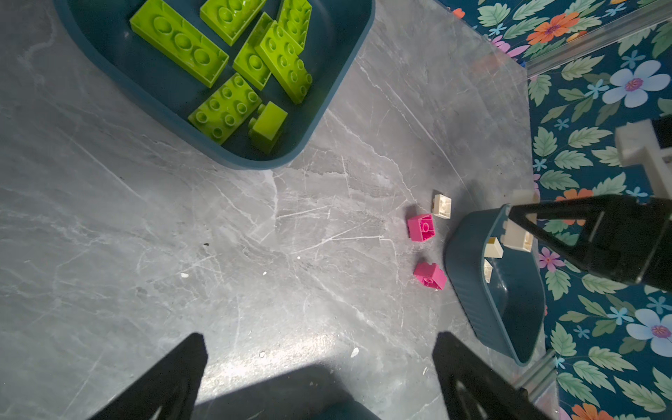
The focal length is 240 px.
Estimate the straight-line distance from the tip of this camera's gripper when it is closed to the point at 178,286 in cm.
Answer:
15.9

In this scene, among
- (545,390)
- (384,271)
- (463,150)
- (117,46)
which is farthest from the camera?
(545,390)

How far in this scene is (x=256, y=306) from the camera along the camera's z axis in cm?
23.0

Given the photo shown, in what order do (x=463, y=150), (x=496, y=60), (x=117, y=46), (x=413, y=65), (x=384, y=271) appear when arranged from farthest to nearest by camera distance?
(x=496, y=60) > (x=463, y=150) > (x=413, y=65) > (x=384, y=271) > (x=117, y=46)

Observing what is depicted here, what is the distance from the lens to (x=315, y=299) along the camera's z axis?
26.4cm

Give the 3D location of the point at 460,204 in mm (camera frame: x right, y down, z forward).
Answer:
(250, -13, 430)

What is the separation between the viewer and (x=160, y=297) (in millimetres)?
191

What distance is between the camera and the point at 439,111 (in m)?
0.410

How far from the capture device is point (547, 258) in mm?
650

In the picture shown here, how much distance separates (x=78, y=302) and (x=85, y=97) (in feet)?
0.458

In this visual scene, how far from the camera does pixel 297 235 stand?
25.6 centimetres

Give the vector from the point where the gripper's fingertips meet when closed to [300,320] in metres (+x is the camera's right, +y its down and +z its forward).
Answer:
(-0.025, 0.058, 0.159)

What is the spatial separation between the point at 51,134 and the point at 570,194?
940mm

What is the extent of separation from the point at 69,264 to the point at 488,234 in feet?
1.519

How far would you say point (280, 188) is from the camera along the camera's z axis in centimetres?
24.9

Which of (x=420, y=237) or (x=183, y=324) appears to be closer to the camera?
(x=183, y=324)

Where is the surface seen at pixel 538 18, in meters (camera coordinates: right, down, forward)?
(0.464, -0.391, 0.507)

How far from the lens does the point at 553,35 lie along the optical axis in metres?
0.552

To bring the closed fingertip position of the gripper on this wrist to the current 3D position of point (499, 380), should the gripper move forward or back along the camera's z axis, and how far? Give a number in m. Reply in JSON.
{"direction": "back", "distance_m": 0.027}

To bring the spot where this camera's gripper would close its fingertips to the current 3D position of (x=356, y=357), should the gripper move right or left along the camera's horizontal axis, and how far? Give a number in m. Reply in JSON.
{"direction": "right", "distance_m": 0.041}

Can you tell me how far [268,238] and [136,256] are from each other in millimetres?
106

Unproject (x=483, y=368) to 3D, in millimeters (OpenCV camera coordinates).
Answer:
(49, 45, 71)

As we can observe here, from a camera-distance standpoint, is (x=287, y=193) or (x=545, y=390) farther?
(x=545, y=390)

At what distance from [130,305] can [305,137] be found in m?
0.182

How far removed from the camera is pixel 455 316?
40.4 centimetres

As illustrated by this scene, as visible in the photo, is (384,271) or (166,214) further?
(384,271)

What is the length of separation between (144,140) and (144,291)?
0.371ft
